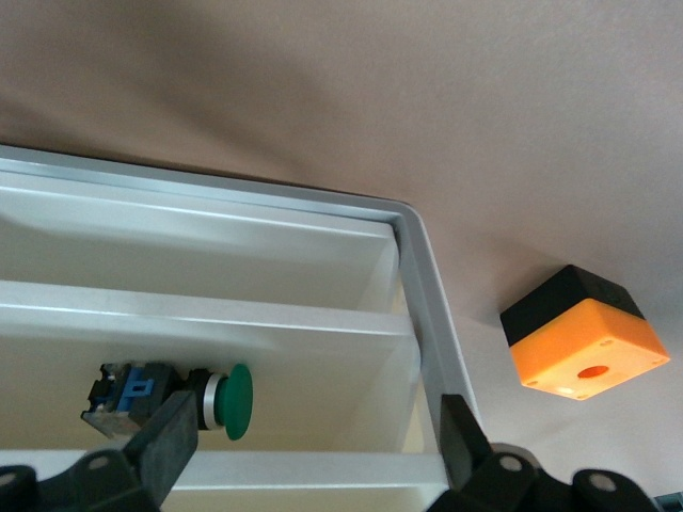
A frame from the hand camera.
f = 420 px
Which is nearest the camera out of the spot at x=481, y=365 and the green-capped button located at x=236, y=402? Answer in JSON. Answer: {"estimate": "green-capped button located at x=236, y=402"}
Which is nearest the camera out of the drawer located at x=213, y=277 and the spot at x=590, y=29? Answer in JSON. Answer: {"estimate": "spot at x=590, y=29"}
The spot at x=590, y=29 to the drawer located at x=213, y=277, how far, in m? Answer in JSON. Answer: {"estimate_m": 0.243}
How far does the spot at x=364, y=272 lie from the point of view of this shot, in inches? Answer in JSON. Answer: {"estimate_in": 10.6}
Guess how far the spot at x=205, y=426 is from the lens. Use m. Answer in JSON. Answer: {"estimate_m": 0.209}
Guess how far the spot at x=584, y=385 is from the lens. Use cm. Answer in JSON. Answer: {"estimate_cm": 31.5}
